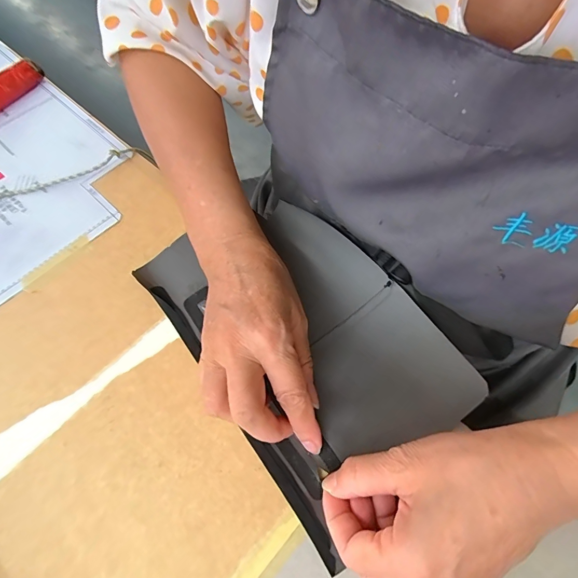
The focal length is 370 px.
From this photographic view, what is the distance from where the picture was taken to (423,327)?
0.291 m

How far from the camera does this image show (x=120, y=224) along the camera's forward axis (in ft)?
1.101

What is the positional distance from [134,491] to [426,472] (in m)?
0.188

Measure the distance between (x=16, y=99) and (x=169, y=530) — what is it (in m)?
0.449

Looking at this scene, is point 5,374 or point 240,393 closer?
point 240,393

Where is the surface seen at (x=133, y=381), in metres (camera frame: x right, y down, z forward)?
(-0.118, 0.070, 0.278)

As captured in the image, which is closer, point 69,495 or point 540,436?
point 540,436

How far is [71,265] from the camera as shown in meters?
0.316

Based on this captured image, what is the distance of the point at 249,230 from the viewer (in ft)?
0.903

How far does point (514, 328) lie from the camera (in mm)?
256

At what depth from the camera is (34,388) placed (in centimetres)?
27.4

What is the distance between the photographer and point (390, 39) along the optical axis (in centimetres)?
16.6

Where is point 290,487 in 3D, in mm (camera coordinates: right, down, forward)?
(1, 132, 246)

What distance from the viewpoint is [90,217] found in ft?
1.091

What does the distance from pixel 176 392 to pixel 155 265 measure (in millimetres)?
110

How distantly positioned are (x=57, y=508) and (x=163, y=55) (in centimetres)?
33.4

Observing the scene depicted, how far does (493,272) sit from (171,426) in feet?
0.769

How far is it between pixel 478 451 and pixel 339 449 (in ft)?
0.329

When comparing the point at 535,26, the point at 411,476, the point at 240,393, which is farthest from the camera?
the point at 240,393

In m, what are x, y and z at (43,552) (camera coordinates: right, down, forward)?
(-0.155, 0.166, 0.230)

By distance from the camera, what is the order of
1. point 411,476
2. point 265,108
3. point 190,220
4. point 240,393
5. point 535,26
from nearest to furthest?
1. point 535,26
2. point 411,476
3. point 240,393
4. point 265,108
5. point 190,220

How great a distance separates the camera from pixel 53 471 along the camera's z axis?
250mm

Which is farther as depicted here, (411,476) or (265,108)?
(265,108)
